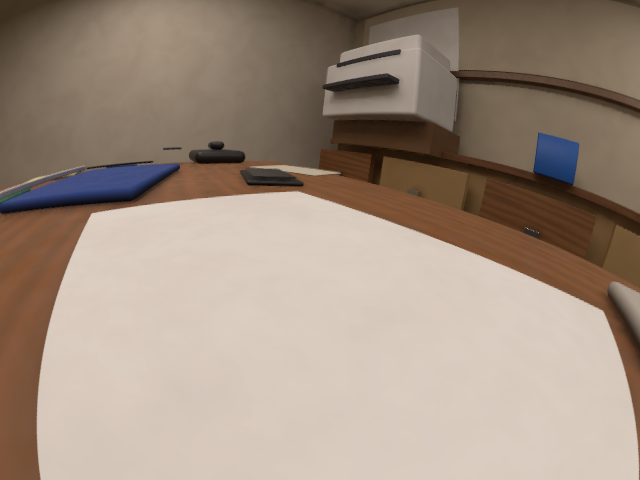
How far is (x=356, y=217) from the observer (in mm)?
311

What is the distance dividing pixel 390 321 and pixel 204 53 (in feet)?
8.894

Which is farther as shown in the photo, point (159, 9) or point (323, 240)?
point (159, 9)

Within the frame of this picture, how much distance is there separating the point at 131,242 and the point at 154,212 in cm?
9.5

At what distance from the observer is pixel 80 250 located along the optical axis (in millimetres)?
139

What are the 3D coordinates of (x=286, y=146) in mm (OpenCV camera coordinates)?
(-378, -1055, 2674)

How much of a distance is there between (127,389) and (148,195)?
1.225ft

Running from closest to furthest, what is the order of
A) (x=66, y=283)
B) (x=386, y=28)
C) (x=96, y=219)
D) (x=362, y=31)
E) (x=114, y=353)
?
(x=114, y=353) < (x=66, y=283) < (x=96, y=219) < (x=386, y=28) < (x=362, y=31)

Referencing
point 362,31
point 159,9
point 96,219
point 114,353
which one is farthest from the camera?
point 362,31

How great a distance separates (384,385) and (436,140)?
1.837 meters

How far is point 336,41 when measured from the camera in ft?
8.074

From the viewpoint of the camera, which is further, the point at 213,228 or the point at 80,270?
the point at 213,228

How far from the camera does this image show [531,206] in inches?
42.88

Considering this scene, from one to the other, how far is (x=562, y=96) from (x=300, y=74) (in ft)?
8.535

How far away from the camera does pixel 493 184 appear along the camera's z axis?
4.183 ft

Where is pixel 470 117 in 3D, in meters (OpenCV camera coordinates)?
(1.302, -1.060, 1.714)

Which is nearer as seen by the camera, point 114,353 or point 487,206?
point 114,353

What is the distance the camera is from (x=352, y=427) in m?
0.064

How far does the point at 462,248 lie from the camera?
0.835ft

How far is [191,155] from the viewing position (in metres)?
0.956

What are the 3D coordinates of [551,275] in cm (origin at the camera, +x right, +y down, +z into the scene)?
(27.2, 4.2, 20.3)

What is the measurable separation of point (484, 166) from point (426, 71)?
2.474 feet

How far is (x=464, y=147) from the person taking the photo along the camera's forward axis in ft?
6.000
